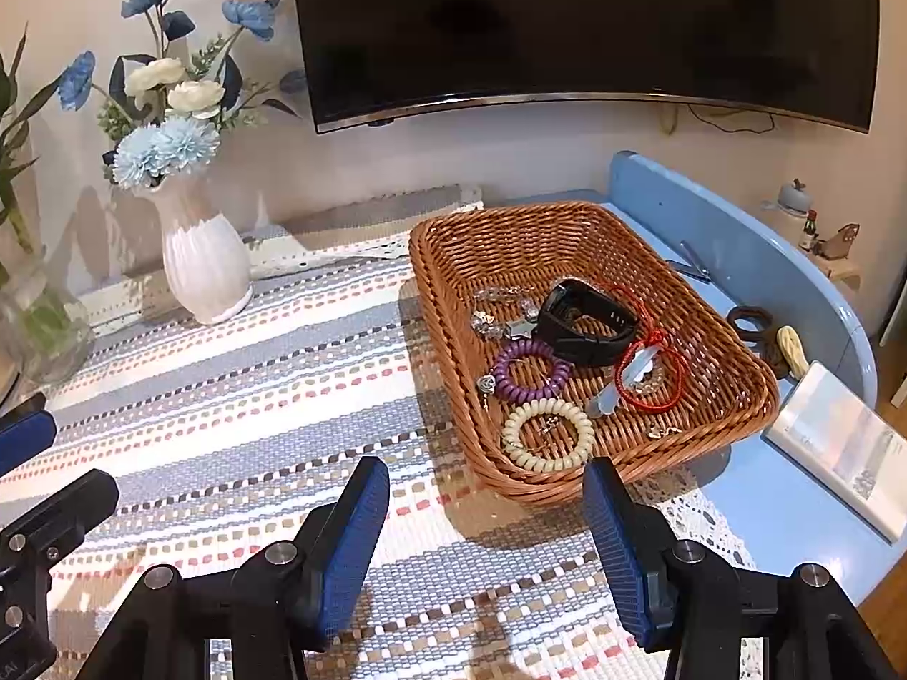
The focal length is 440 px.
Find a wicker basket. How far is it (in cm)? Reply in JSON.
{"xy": [536, 244], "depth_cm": 42.1}
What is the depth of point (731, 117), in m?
0.580
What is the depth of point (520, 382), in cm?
30.2
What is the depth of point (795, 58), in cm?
42.6
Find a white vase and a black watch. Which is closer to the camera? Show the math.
White vase: pixel (202, 247), depth ≈ 35.5 cm
Black watch: pixel (571, 299), depth ≈ 31.2 cm
Comparison: 31.2 < 35.5
Closer: black watch
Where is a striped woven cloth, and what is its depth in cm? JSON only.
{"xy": [488, 663], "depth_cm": 18.2}
